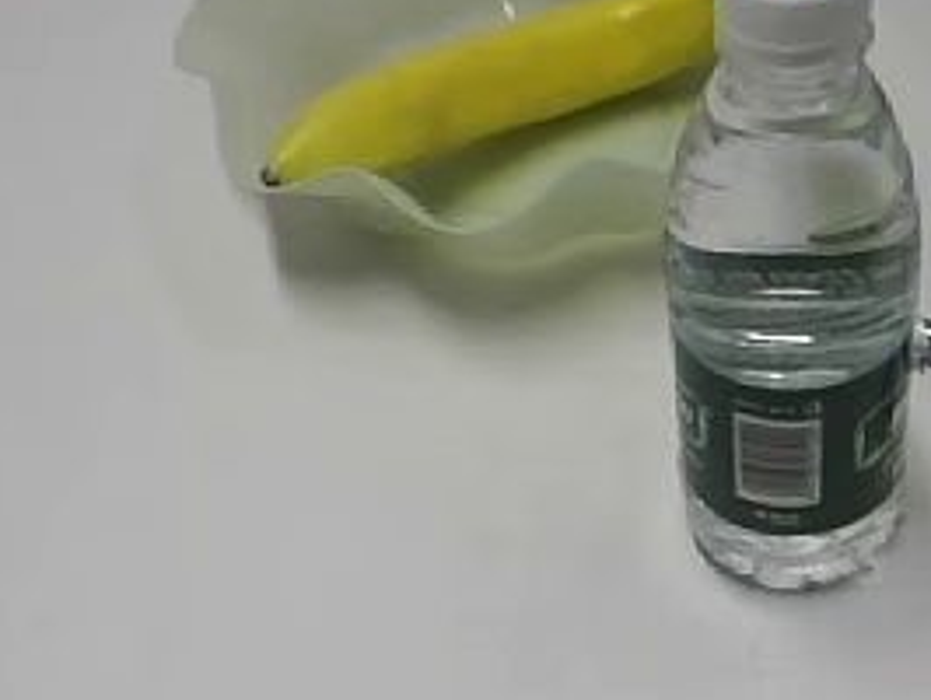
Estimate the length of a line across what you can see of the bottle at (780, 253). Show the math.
Real size ≈ 5.6 cm
Endpoints: (666, 253), (918, 253)
Size in the image = 918 - 666 = 252 px
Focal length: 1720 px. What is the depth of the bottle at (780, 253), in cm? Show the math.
Distance = focal length * real size / size in the image = 1720 * 5.6 / 252 = 38.2 cm
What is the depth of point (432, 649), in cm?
44.1
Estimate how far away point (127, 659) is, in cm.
44.4
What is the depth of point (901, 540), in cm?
45.7
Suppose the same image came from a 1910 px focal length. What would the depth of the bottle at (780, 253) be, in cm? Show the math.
Distance = focal length * real size / size in the image = 1910 * 5.6 / 252 = 42.4 cm
